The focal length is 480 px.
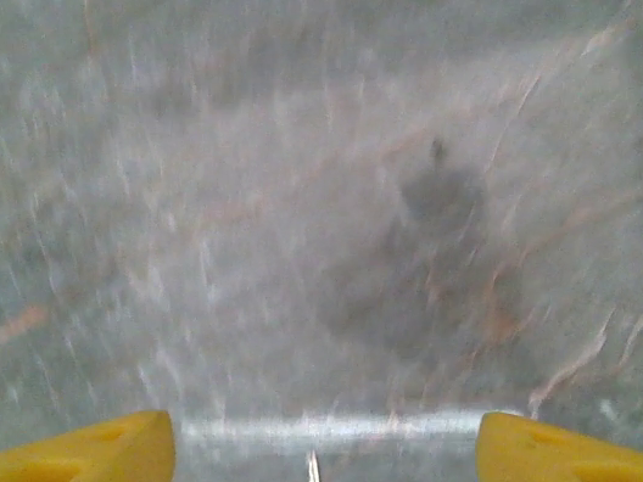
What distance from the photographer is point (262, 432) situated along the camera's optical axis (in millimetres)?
183

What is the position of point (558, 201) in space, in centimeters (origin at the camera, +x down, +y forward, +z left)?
(-1.3, 15.3, -7.6)

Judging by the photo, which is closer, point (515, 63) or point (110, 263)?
point (515, 63)

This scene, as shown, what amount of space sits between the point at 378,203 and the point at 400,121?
2.9cm

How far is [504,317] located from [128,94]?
162mm

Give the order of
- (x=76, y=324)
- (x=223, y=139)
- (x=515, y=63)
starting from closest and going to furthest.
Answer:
(x=515, y=63) < (x=223, y=139) < (x=76, y=324)

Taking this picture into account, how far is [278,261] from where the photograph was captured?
0.177m

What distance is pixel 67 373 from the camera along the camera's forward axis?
8.00 inches

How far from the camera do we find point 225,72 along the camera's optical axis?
0.579 feet

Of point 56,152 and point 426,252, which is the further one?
point 56,152

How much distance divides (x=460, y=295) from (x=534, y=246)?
0.028m

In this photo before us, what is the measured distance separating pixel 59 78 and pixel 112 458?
6.87 inches

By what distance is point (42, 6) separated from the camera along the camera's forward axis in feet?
0.634

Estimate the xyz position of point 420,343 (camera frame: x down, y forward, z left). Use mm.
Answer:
(36, 166, -35)

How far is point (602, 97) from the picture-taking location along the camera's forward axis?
14.8 centimetres

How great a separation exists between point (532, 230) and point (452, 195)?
0.028m

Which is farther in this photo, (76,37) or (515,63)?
(76,37)

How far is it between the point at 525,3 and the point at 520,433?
0.134m

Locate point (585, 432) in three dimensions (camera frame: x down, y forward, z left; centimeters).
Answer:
(6.4, 15.5, -8.8)

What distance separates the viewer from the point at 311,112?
17.0 centimetres

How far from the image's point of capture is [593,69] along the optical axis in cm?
14.8

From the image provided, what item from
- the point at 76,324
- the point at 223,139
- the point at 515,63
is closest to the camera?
the point at 515,63

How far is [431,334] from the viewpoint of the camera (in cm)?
16.5
